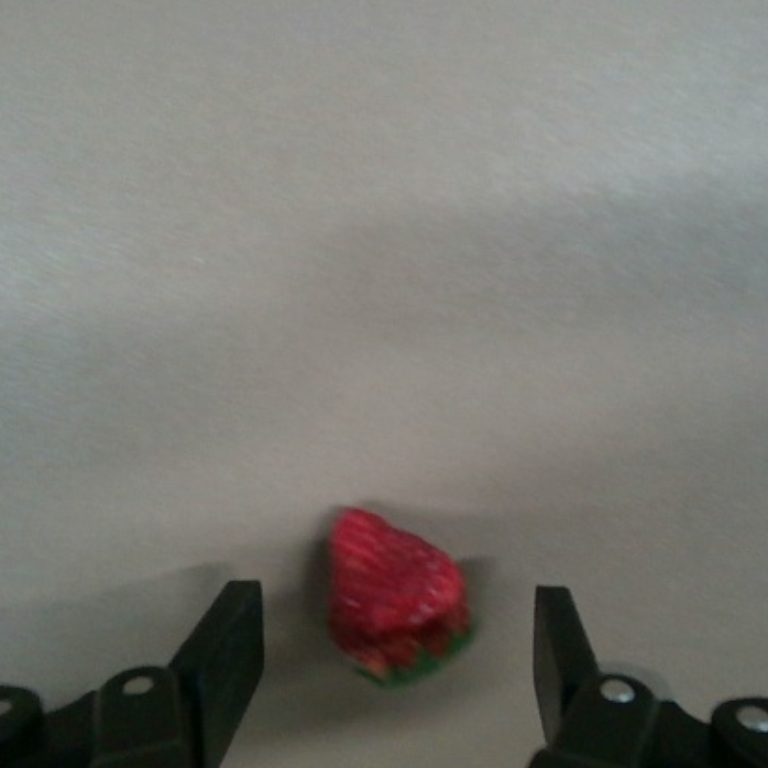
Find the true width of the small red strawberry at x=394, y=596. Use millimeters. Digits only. 31
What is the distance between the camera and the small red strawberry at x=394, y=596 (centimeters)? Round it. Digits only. 15
